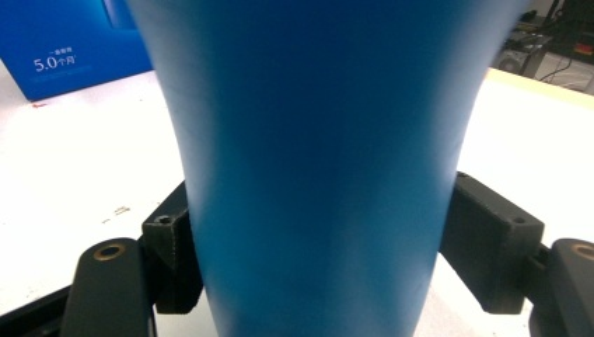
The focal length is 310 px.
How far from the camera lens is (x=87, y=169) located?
208 millimetres

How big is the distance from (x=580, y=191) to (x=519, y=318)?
11.9 centimetres

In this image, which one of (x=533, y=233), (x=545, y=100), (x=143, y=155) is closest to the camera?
(x=533, y=233)

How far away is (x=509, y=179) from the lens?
0.194 meters

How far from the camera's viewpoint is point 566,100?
0.277 metres

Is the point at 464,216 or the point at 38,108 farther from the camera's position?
the point at 38,108

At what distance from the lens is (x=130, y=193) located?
0.623 feet

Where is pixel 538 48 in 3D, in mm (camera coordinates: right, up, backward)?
(1068, 526, -1333)

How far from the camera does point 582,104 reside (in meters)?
0.269

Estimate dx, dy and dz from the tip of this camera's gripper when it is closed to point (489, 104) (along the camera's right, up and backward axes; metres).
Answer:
(0.162, 0.062, -0.155)

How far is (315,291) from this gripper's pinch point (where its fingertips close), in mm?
60

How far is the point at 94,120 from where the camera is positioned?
0.848 feet

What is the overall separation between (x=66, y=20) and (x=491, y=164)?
366 mm

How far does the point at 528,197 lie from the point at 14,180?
12.88 inches

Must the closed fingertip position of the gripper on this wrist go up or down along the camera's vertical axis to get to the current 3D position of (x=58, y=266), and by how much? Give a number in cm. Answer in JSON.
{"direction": "down", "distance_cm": 4.2}

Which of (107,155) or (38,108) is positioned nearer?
(107,155)

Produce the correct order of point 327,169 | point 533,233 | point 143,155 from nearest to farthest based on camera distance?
point 327,169 → point 533,233 → point 143,155

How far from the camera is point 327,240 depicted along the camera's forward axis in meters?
0.049

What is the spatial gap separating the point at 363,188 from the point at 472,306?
12.4cm

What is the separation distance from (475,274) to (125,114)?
28.1cm

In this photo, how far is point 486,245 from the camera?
0.071 metres

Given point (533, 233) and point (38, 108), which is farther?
point (38, 108)

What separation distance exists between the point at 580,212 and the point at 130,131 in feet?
1.010

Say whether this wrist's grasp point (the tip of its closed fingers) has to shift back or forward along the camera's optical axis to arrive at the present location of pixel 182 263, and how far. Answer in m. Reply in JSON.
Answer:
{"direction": "back", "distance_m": 0.041}

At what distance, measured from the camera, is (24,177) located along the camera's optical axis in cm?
20.2

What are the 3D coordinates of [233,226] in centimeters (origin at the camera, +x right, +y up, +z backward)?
(-1.1, -1.0, -5.3)

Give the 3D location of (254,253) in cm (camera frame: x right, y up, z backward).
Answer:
(-0.7, -1.5, -5.3)
